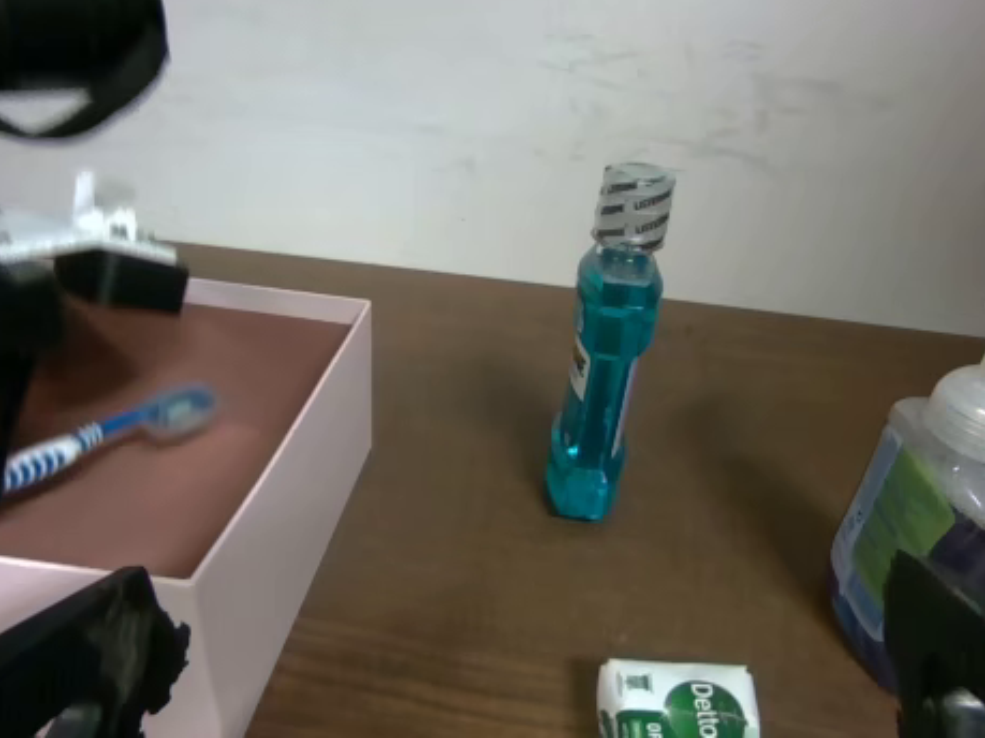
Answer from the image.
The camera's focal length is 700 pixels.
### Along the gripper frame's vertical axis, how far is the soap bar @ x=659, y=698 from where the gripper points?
13.9 cm down

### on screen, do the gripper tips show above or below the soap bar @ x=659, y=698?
above

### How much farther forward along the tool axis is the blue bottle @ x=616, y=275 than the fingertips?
21.4 cm

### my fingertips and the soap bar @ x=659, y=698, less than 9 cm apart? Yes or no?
no

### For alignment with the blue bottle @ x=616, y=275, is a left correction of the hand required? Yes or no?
no

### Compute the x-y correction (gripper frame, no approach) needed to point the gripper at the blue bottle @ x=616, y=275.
5.1 cm right / 2.4 cm down

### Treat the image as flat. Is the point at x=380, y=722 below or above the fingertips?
below

